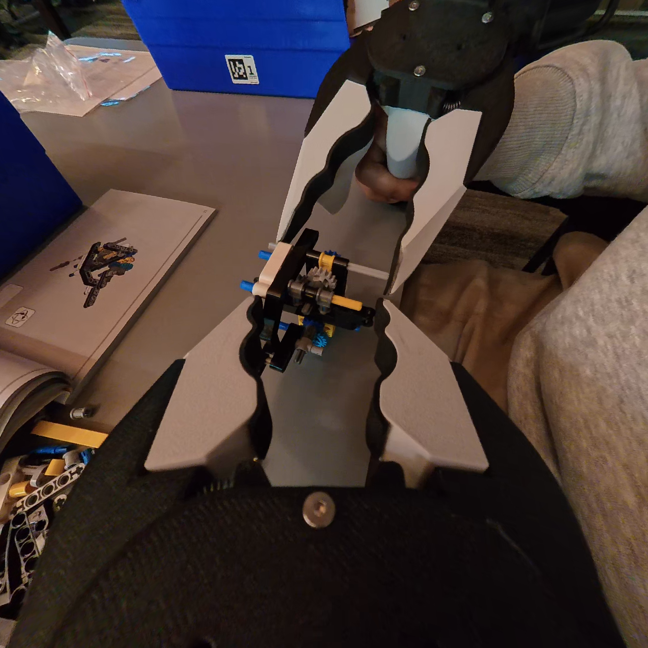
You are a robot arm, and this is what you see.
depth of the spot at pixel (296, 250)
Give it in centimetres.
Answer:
Roughly 15.2 cm.
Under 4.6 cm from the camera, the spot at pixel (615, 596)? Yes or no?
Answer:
No.
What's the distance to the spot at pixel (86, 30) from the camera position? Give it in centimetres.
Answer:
Approximately 267.0 cm.
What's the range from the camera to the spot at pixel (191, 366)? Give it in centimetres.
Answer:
Maybe 8.8 cm.
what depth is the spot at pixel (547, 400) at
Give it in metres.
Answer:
Depth: 0.150 m.
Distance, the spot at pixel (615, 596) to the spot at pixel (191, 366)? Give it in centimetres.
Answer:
Close to 18.1 cm.
